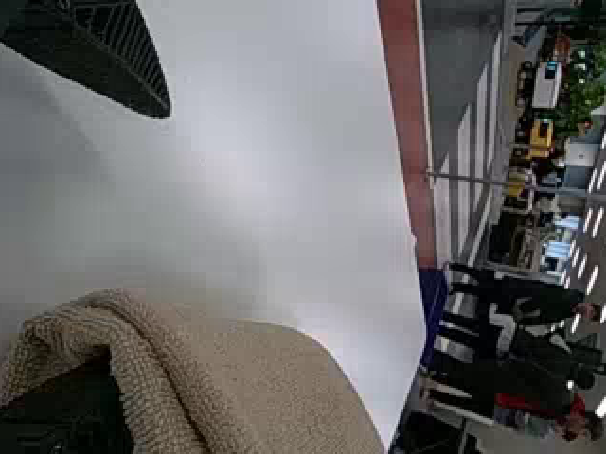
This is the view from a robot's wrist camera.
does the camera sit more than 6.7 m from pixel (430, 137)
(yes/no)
No.
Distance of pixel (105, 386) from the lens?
It's about 0.143 m away.
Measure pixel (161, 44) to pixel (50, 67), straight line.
approx 0.074 m
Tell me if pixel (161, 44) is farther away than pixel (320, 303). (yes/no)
No.
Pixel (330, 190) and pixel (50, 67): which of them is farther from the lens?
The farther one is pixel (330, 190).
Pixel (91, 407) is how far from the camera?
Approximately 0.131 m.
